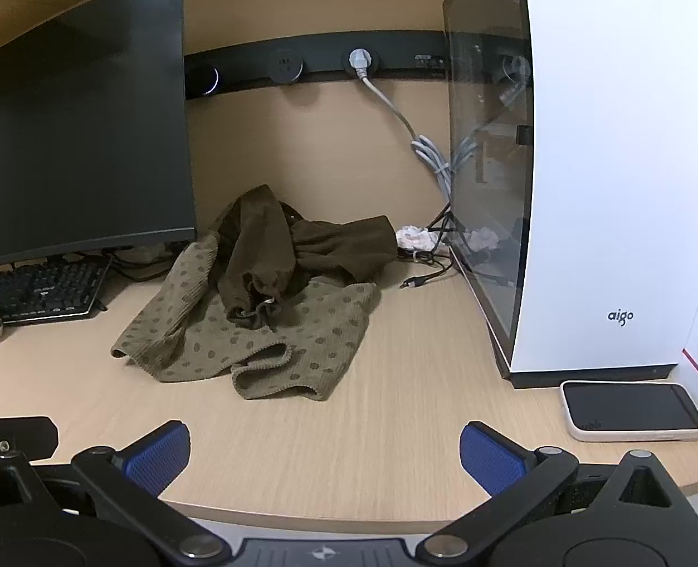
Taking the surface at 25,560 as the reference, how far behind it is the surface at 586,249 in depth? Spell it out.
twenty-five centimetres
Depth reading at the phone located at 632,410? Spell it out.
twenty-eight centimetres
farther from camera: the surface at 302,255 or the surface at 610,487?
the surface at 302,255
